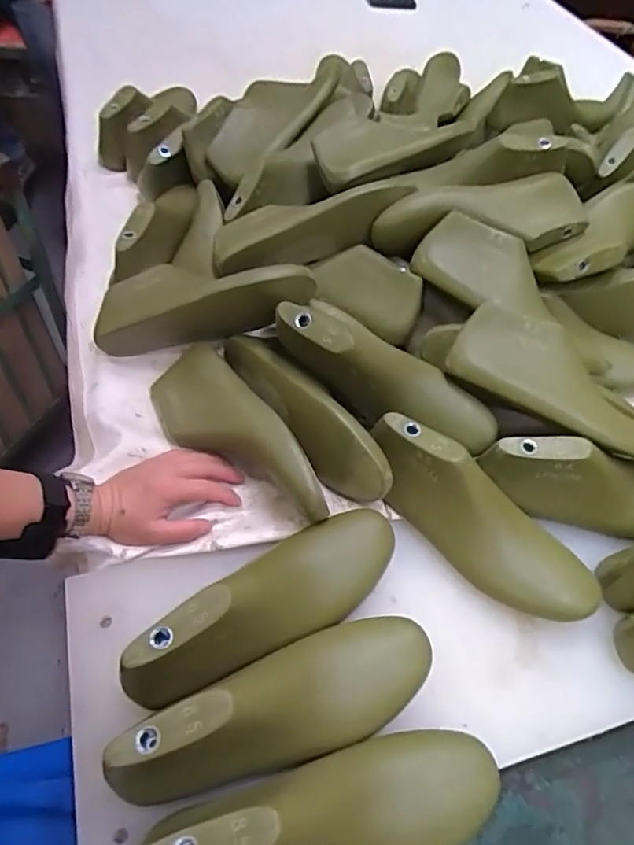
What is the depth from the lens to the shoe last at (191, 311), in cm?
63.8
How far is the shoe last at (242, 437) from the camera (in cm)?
56.6
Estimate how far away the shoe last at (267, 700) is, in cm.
42.8
